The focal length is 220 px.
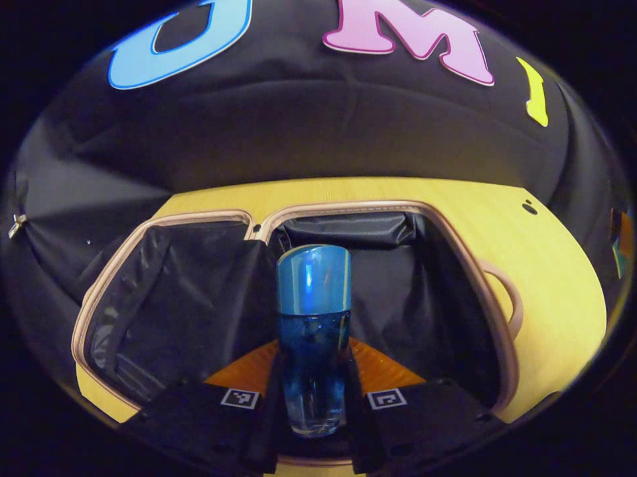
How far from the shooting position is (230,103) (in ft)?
0.899

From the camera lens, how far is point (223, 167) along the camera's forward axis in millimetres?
416

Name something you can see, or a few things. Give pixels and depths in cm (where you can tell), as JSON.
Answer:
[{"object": "suitcase handle", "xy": [508, 308]}, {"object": "open suitcase", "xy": [176, 311], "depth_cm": 17.7}]

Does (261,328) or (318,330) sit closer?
(318,330)

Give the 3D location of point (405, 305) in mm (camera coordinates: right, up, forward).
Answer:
(100, -87, 217)

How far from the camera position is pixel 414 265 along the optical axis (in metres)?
0.259

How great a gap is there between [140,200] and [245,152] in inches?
13.96

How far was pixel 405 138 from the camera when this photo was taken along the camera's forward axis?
36.1cm

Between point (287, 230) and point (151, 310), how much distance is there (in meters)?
0.213

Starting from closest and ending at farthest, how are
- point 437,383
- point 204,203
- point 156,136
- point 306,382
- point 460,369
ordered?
1. point 437,383
2. point 306,382
3. point 460,369
4. point 156,136
5. point 204,203

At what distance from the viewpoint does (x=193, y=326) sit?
164 mm

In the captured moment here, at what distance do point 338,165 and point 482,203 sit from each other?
361 millimetres

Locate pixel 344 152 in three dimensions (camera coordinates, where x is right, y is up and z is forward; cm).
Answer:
(5.4, 20.1, 39.9)

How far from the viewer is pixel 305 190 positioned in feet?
1.463

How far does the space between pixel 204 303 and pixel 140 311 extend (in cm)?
9.7

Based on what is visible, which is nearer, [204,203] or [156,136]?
[156,136]

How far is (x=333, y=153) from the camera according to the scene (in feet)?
1.317

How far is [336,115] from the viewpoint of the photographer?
1.049 ft
